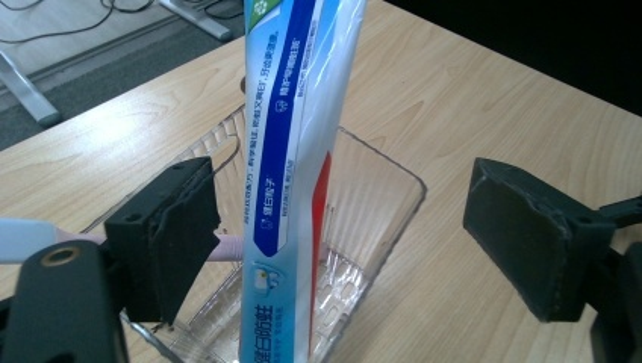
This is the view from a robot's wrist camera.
(1) i need the depth for pixel (497, 138)
[centimetres] Just the number.
Solution: 31.3
(2) i need the depth for the toothbrush package at (292, 152)
[centimetres] Just the number.
Solution: 13.0
(3) i need the depth for the toothpaste box at (292, 188)
[centimetres] Just the number.
Solution: 13.3
(4) i need the depth for pixel (627, 215)
[centimetres] Just the number.
Solution: 22.9
